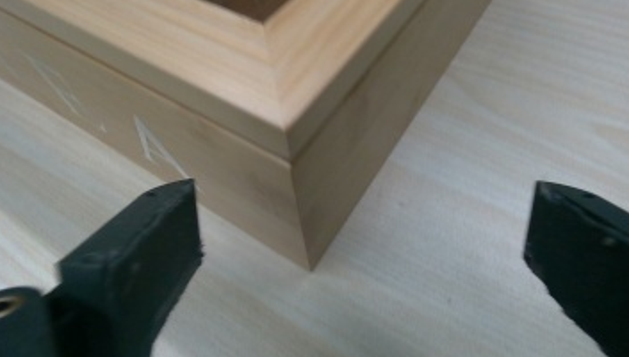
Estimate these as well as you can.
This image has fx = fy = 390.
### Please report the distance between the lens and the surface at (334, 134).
10.3cm

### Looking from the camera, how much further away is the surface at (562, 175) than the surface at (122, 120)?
2.9cm

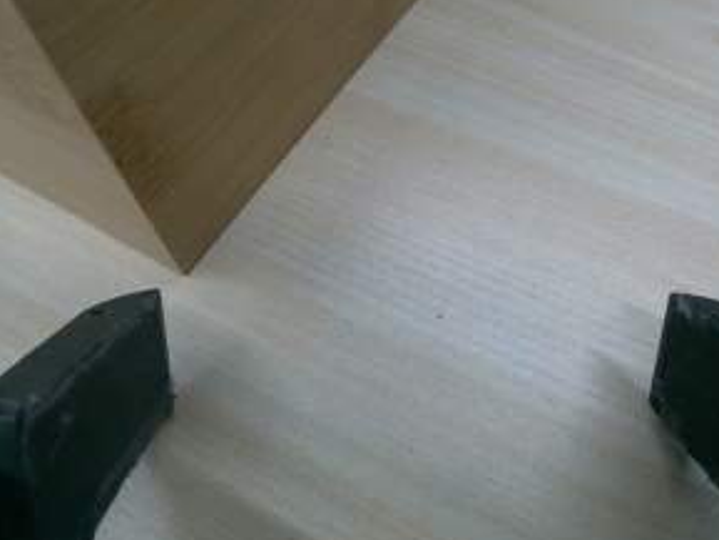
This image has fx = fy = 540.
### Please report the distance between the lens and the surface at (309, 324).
10.6cm

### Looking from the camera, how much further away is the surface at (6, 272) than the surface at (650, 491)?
2.0cm

